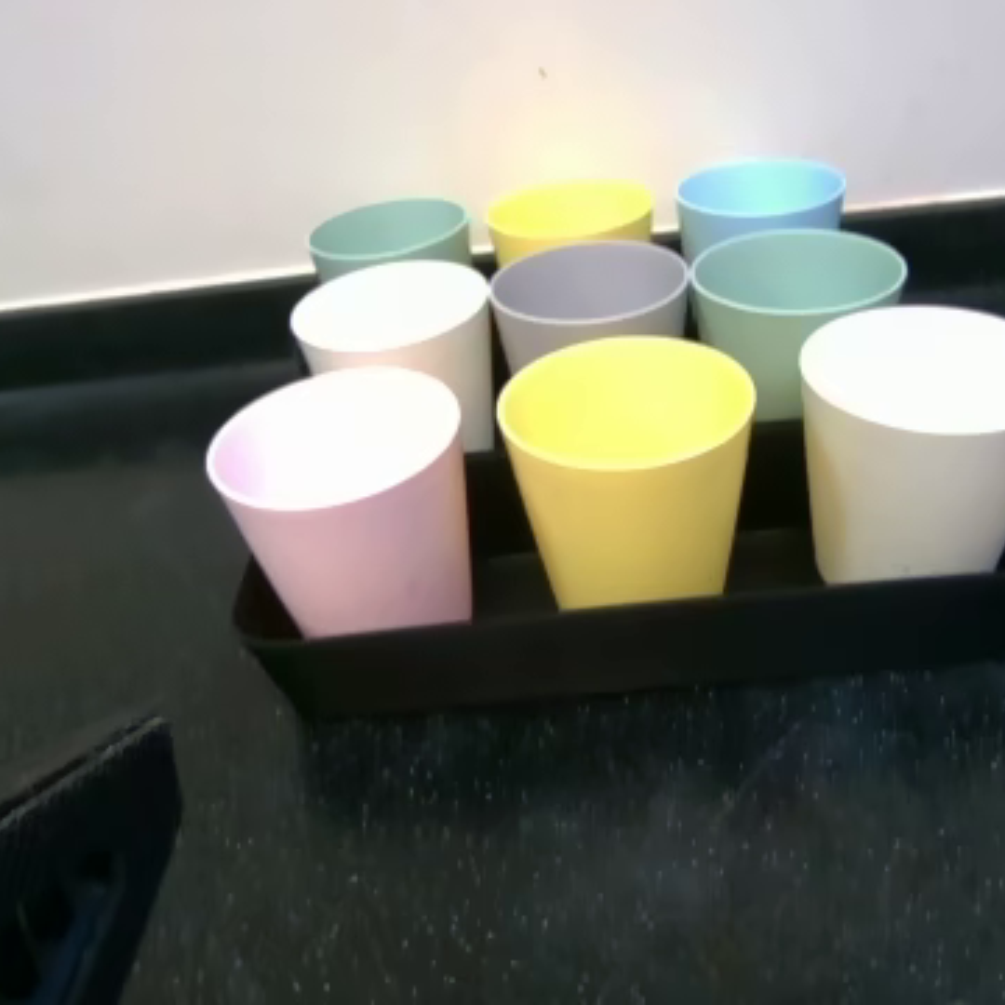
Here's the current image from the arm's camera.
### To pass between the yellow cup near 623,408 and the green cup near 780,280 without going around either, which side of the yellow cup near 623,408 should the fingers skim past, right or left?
Right

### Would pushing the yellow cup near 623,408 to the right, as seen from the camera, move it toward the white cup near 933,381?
Yes

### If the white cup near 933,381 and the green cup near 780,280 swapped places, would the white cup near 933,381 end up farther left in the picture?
Yes

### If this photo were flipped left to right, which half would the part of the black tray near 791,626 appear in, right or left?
Left

